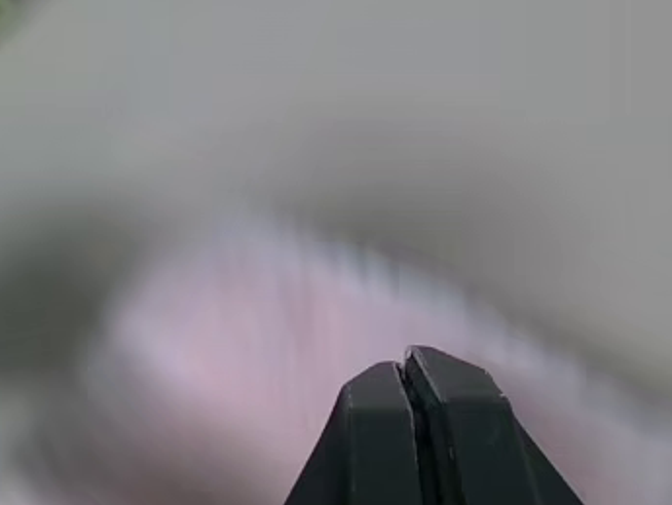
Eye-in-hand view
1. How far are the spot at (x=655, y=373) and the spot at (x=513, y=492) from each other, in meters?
0.099 metres.
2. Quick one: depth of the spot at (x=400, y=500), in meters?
0.064 metres.
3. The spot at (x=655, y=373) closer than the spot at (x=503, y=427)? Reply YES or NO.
NO.
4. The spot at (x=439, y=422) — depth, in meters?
0.073 metres.
